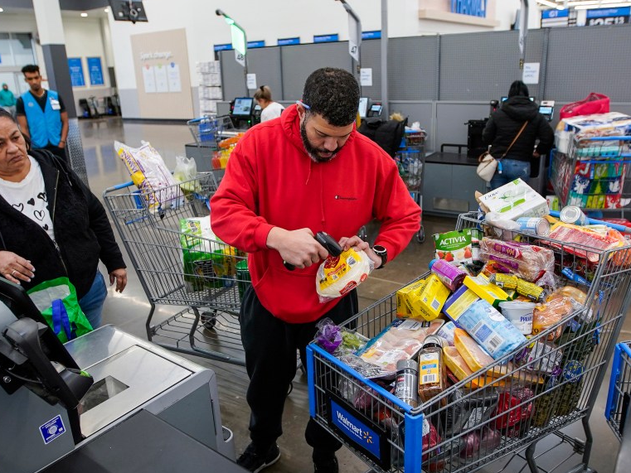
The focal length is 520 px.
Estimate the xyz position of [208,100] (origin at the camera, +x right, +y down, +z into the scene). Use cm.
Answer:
(-257, -326, 1239)

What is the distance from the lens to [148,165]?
10.2 feet

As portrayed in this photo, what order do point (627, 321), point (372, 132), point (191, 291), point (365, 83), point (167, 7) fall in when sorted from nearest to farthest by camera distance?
point (191, 291), point (627, 321), point (372, 132), point (365, 83), point (167, 7)

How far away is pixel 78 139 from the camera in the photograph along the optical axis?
952 centimetres

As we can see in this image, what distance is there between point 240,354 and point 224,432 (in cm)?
159

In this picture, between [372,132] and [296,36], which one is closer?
[372,132]

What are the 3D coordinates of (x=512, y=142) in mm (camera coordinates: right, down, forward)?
(1992, -955, 5256)

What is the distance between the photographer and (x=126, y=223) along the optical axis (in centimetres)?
287

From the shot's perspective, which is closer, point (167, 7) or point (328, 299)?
point (328, 299)

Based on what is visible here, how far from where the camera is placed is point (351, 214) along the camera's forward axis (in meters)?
1.84

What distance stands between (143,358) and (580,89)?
608cm

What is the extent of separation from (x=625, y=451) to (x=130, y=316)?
12.3 ft

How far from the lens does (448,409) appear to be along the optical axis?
1.51 meters

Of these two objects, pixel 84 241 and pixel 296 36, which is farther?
pixel 296 36

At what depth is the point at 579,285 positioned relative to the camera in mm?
1900

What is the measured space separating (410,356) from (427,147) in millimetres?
5825

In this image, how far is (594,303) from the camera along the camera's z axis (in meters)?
1.81

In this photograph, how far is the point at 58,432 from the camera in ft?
3.46

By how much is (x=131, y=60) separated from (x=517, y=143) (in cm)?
1674

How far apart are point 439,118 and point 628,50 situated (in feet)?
7.25

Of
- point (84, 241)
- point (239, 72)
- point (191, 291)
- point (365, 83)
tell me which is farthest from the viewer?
point (239, 72)

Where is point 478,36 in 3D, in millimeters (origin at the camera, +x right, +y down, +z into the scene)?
(2030, -2486, 6462)

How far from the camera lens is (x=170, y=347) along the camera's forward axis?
133 inches
